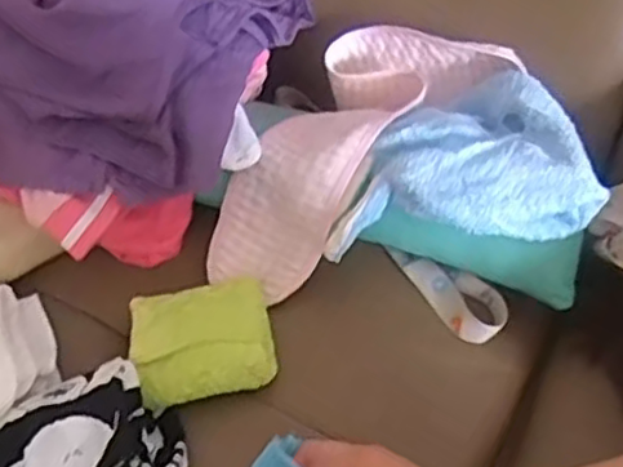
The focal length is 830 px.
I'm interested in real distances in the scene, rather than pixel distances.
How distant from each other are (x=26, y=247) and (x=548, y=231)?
0.405m

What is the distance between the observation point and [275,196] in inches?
25.78

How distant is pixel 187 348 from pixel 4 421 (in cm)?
12.9

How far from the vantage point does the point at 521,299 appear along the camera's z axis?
0.633m

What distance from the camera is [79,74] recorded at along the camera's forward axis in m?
0.596

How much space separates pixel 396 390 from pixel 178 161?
245 millimetres

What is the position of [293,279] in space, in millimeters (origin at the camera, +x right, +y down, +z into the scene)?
(-14, 35, 642)

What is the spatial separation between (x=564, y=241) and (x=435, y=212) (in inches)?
3.99

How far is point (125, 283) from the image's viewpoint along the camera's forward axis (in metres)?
0.680

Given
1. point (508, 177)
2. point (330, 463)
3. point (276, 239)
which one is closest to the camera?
point (330, 463)

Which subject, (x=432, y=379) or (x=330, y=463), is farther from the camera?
(x=432, y=379)

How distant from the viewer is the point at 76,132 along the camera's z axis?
2.007 feet

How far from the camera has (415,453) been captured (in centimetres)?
64.6

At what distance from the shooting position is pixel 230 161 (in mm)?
639

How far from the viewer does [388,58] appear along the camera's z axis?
28.32 inches

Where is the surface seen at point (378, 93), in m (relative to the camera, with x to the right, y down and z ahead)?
(0.057, -0.119, 0.704)

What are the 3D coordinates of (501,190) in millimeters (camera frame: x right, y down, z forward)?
(136, -31, 593)

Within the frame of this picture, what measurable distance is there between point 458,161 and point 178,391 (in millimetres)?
260

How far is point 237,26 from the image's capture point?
25.70 inches

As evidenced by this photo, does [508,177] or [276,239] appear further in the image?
[276,239]

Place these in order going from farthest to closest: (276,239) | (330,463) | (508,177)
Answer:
(276,239) > (508,177) > (330,463)

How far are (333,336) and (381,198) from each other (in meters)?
0.118

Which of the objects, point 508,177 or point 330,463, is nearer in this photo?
point 330,463
